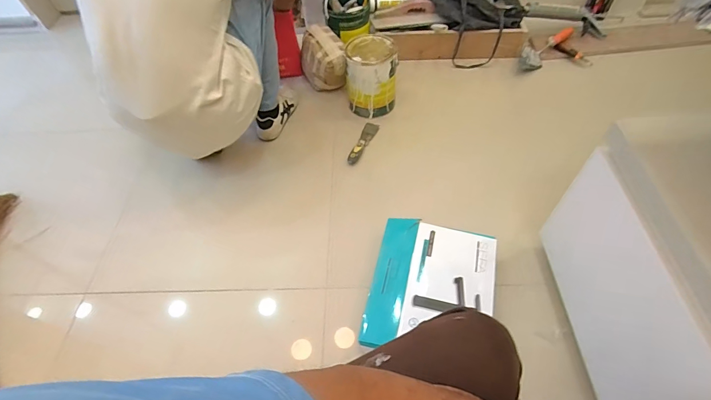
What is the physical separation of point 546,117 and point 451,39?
1.431 ft

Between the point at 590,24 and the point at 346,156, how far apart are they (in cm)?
103.8

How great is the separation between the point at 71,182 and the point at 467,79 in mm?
1365

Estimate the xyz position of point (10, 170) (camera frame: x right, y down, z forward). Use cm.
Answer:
(-125.3, -10.7, 132.3)

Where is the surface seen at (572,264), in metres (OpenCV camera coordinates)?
(0.440, 0.131, 0.739)

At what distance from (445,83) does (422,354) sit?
123.7cm

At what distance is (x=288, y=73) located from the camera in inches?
52.92

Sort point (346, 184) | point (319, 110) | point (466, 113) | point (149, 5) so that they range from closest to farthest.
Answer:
point (149, 5) → point (346, 184) → point (319, 110) → point (466, 113)

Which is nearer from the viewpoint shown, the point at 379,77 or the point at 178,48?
the point at 178,48

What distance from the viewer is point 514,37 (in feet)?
4.174

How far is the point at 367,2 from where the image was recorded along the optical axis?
1316mm

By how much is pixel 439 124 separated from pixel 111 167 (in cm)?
115.8

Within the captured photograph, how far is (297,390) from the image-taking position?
224 mm

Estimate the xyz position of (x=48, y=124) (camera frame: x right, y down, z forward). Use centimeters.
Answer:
(-135.3, -33.2, 161.1)

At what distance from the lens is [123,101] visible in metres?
0.762

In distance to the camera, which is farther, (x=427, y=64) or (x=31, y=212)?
(x=427, y=64)

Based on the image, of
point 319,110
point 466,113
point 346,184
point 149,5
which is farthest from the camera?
point 466,113

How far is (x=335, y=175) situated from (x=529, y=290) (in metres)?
0.592

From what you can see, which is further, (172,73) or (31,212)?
(31,212)

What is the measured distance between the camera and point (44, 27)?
62.96 inches

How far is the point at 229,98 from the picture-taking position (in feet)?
2.650

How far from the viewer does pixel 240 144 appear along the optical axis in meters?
1.206

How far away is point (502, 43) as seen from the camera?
1.282 meters
